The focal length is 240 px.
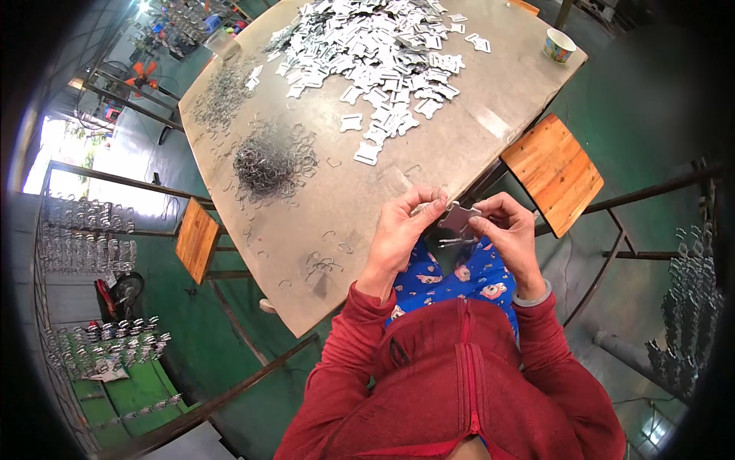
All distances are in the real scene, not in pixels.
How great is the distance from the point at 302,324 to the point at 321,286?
0.106m

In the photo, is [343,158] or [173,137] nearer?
[343,158]

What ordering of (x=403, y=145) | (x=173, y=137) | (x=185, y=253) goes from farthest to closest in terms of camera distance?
(x=173, y=137) > (x=185, y=253) > (x=403, y=145)

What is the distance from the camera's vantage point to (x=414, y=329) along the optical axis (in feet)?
1.310

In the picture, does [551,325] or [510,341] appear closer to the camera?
[551,325]

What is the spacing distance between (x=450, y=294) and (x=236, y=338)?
165.5cm

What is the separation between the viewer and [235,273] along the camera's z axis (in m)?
0.977

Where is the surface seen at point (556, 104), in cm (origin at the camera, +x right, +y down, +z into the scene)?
(120.6, -85.1, 99.7)

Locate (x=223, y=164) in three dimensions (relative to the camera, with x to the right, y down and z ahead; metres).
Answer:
(-0.444, -0.209, 0.576)

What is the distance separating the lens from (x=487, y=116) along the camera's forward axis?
41.9 centimetres

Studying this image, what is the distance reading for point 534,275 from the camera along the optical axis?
250mm

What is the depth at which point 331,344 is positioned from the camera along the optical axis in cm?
32.6

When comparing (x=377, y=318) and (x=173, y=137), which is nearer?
(x=377, y=318)

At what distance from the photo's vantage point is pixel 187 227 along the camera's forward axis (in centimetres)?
81.8

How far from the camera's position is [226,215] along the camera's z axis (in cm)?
55.2

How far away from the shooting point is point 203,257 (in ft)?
2.573

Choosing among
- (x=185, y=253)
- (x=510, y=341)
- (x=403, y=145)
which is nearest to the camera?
(x=510, y=341)

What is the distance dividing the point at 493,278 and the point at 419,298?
18.3 centimetres

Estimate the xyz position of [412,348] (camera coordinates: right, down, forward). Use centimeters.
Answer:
(6.9, 19.6, 36.8)

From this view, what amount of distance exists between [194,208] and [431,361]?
106.1cm

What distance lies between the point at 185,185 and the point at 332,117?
2180mm

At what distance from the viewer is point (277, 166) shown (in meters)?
0.484

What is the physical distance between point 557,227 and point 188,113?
4.602 ft
